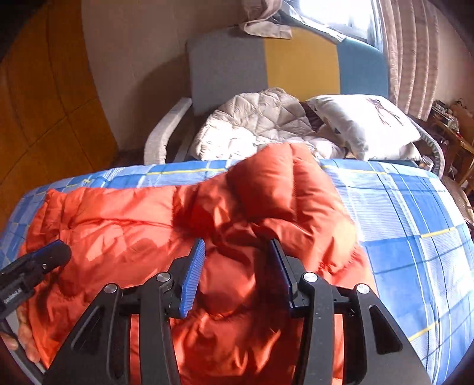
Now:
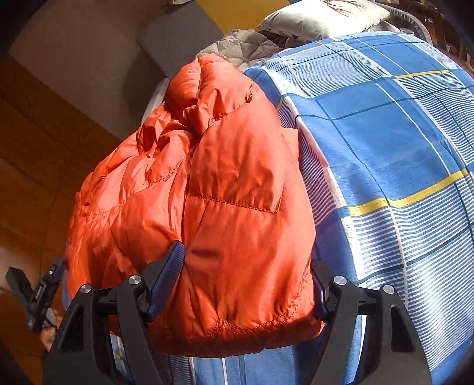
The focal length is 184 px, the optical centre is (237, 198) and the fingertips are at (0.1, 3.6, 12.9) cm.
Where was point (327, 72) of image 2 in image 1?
[376, 214]
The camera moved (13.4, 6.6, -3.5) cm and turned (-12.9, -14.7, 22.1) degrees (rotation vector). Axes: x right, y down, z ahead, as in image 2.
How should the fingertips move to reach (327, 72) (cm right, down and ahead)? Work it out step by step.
Match in image 1: (376, 214)
Lens distortion: too large to triangulate
Depth ≈ 19.7 cm
Right of the camera ≈ 13.2 cm
Down from the camera ≈ -18.4 cm
From the fingertips = (right, down, depth) - fingertips = (13.2, -18.4, 19.7) - (0.1, 3.6, 12.9) = (13.1, -22.0, 6.8) cm
If I closed now, would that point be between the fingertips? no
